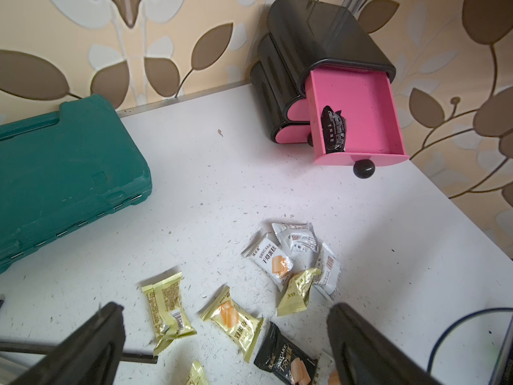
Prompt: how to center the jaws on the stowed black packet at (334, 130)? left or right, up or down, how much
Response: 6.7 inches to the right; 0.6 inches up.

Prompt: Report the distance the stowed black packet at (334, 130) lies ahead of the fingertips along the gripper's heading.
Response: 11.1 inches.

